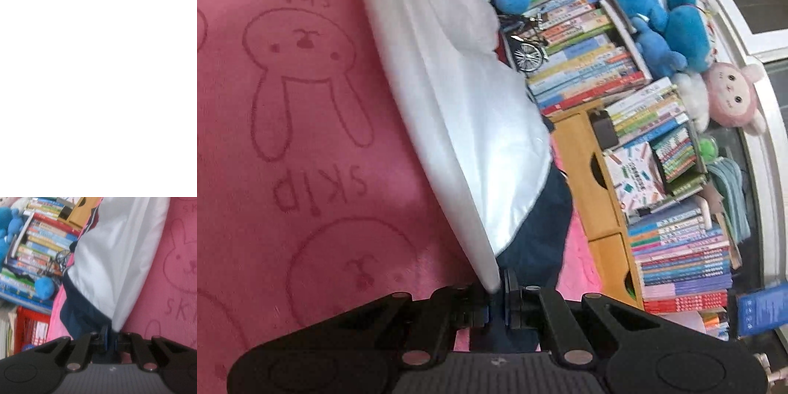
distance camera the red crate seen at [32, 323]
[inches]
17.1 in
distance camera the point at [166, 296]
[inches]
4.7 in
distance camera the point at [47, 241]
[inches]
18.7 in
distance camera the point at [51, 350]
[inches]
3.1 in
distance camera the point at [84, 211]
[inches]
18.3 in
